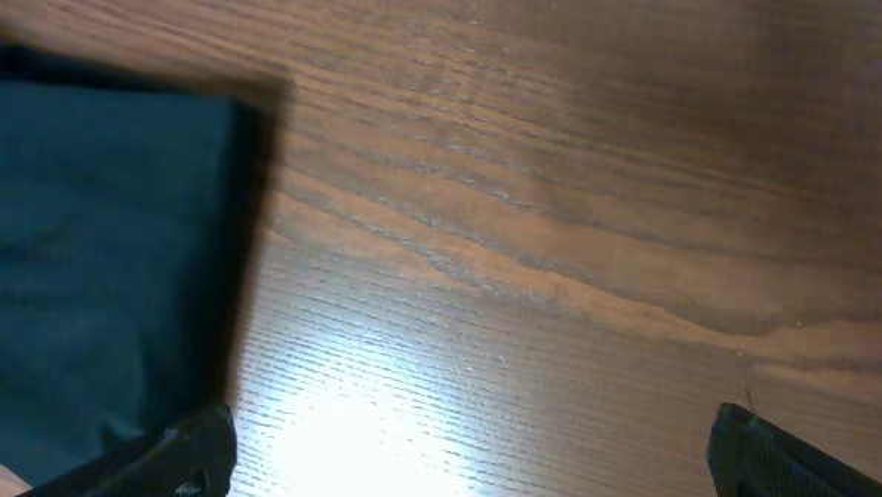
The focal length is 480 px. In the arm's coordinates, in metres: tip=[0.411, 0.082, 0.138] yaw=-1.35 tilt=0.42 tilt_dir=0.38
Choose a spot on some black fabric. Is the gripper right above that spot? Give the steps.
Black fabric: at (126, 153)
Going straight down, the gripper lands at: (492, 330)
Error right in the image ~ -0.185 m
Error up in the image ~ 0.090 m
Image right, in the arm's axes = (cos(yaw), sin(yaw)) = (cos(-1.35), sin(-1.35)) = (0.219, -0.976)
Image up, in the arm's axes = (-sin(yaw), cos(yaw)) = (0.976, 0.219)
Move = error right * image right + error up * image up = -0.185 * (0.219, -0.976) + 0.090 * (0.976, 0.219) = (0.047, 0.200) m
New position = tip + move = (0.411, 0.082) + (0.047, 0.200) = (0.458, 0.282) m
Length of the move = sqrt(0.047**2 + 0.200**2) = 0.205 m
Lined up (within 0.02 m)? 0.205 >= 0.02, so no
